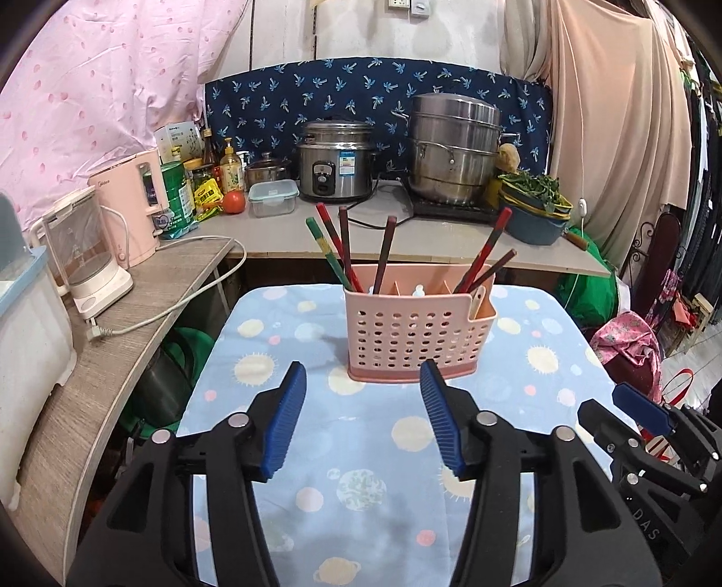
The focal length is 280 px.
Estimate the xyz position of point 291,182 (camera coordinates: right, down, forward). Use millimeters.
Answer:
(-227, -354, 823)

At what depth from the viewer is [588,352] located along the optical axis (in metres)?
0.38

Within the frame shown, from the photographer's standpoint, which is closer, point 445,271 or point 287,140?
point 445,271

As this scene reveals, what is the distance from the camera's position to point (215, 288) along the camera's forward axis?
0.62m

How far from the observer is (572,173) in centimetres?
79.9

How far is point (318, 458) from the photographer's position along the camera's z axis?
0.27 m

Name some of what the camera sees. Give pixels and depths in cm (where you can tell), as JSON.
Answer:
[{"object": "blue spotted cloth", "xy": [361, 456], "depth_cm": 27.5}, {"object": "pale spoon handle", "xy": [476, 303]}, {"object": "rice cooker", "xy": [336, 167], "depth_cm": 75.6}, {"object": "stacked steel steamer", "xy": [454, 147], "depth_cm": 63.1}, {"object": "pink perforated utensil caddy", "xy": [413, 332], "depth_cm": 31.2}, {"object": "counter", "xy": [406, 235], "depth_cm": 66.9}]

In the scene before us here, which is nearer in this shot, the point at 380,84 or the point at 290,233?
the point at 290,233

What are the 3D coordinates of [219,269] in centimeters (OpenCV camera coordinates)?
(-36.3, -6.0, 64.3)

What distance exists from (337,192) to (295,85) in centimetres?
52.1

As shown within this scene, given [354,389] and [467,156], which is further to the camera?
[467,156]

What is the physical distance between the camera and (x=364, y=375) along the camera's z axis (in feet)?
1.20

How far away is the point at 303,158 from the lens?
0.78 meters

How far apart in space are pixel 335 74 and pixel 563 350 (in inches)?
43.51

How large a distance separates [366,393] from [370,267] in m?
0.16

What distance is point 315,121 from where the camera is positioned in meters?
0.74

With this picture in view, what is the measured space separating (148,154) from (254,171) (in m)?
0.51

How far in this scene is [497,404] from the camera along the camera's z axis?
1.051 ft
